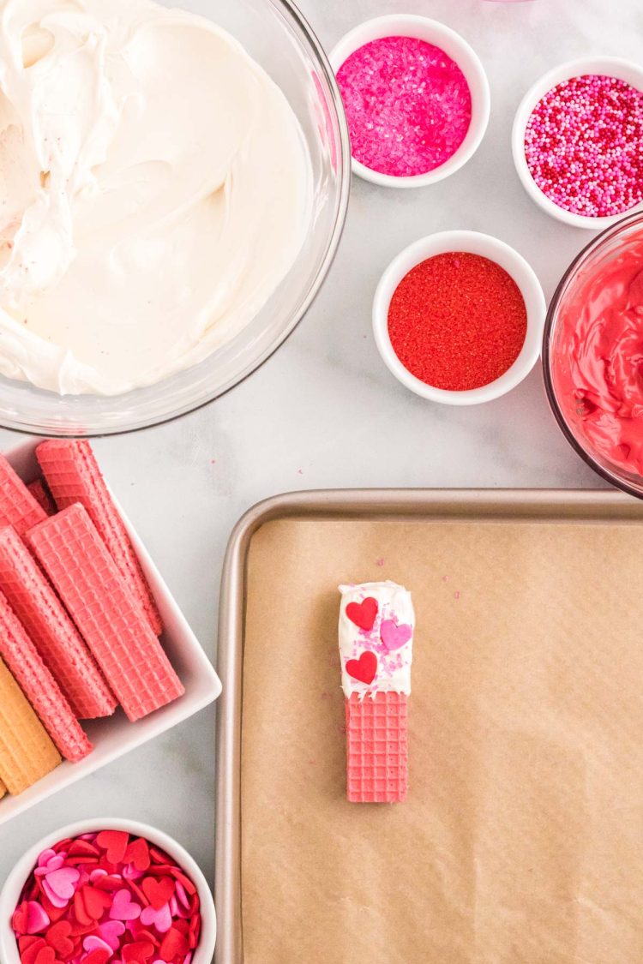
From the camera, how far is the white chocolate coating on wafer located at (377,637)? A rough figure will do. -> 22 inches
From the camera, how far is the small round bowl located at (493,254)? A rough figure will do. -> 23 inches
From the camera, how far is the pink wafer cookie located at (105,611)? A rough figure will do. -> 21 inches
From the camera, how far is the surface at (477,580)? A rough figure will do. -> 23 inches
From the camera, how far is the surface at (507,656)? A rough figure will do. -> 23 inches
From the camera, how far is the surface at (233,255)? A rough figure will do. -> 21 inches
